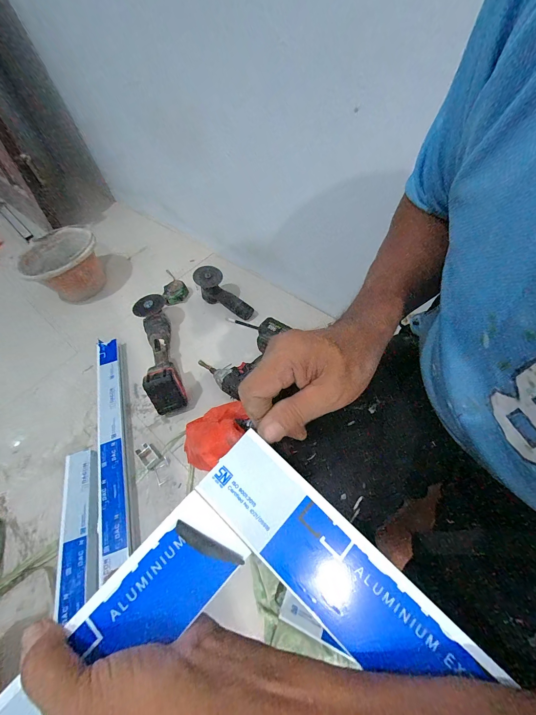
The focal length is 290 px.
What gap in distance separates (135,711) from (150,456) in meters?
0.600

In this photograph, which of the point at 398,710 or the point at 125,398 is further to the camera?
the point at 125,398

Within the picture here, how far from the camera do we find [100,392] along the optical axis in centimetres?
77.0

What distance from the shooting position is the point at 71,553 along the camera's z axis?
0.588 metres

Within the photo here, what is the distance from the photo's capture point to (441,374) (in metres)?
0.287

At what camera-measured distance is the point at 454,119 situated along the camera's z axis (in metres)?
0.226

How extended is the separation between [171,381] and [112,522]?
0.324 m

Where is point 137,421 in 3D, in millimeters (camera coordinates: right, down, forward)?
(-347, 169, 768)

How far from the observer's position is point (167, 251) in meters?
1.104

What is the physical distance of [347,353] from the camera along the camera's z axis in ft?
0.747

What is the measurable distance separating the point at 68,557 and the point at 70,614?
0.322 ft

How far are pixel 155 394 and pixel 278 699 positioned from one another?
638 millimetres

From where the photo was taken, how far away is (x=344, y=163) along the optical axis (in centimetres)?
52.8

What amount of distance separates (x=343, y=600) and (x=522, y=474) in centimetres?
17.1

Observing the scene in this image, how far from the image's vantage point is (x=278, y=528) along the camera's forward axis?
0.205 meters

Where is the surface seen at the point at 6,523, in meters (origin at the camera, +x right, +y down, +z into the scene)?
(-0.597, 0.377, 0.660)

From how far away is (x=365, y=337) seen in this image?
0.804ft

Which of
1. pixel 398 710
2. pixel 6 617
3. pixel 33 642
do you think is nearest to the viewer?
pixel 398 710

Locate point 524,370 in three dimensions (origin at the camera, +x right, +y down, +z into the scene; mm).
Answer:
(167, 9, 189)

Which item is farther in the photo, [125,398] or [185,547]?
[125,398]

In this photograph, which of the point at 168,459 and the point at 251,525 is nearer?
the point at 251,525

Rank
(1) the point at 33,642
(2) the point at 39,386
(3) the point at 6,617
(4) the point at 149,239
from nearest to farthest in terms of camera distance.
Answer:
(1) the point at 33,642
(3) the point at 6,617
(2) the point at 39,386
(4) the point at 149,239
